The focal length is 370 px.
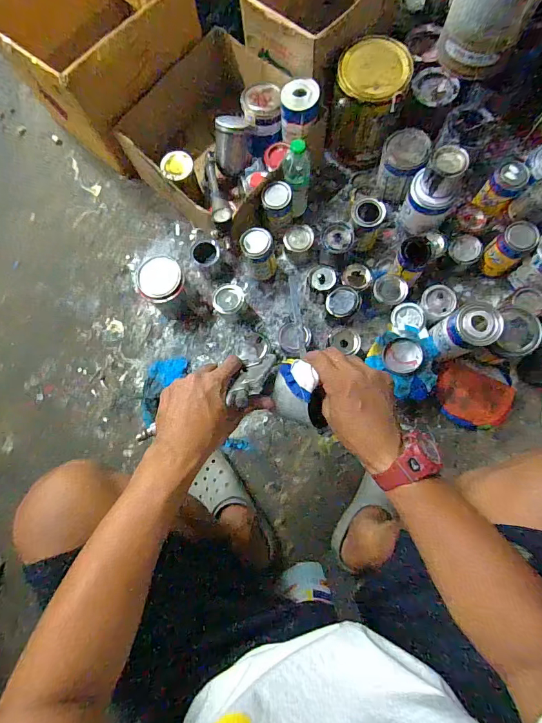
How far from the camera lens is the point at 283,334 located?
0.843 m

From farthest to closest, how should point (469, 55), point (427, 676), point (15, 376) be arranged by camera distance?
point (15, 376), point (469, 55), point (427, 676)

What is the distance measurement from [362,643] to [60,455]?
2.513ft

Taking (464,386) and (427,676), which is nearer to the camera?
(427,676)

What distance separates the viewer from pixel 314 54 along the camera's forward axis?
772mm

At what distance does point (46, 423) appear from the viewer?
88.9 cm

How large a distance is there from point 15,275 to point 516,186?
1222 millimetres

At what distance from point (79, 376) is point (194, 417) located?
617 millimetres

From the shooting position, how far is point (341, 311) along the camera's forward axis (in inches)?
30.33

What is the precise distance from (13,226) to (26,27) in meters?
0.462

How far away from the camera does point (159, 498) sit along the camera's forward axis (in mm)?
384

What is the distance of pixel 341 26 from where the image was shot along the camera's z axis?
2.442 ft

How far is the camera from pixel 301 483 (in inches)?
32.62

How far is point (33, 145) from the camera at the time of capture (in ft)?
3.385

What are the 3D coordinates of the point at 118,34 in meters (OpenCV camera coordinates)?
(-0.315, -0.674, 0.754)

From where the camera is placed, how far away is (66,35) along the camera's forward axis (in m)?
0.914

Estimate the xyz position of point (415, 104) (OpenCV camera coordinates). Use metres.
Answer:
(0.338, -0.599, 0.854)

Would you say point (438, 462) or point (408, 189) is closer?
point (438, 462)

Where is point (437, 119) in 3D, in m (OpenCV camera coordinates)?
(0.389, -0.567, 0.856)

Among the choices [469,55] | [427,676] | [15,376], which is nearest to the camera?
[427,676]

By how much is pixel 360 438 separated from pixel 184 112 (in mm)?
962

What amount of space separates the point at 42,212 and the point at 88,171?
16.8 cm
